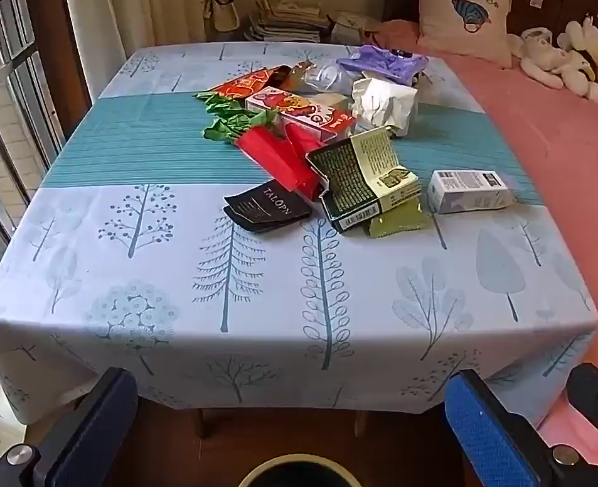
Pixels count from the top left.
1. Depth to the point at 280,234, please. I need it in centimeters. A rough figure will do.
37 centimetres.
2. How far is the point at 288,372 from me, looking through this camera, in centimeters? A rough figure will do.
34 centimetres.
3. please estimate depth for the point at 535,155
I need it in centimeters. A rough figure will do.
76 centimetres.
4. which one is more distant the point at 100,137 or the point at 211,364
The point at 100,137.
5. Is the point at 79,44 less than 42 centimetres out from the lens?
Nope.
6. Tell me the distance from the viewpoint to the point at 46,202. I need it in centimeters. A rough figure will do.
39 centimetres.
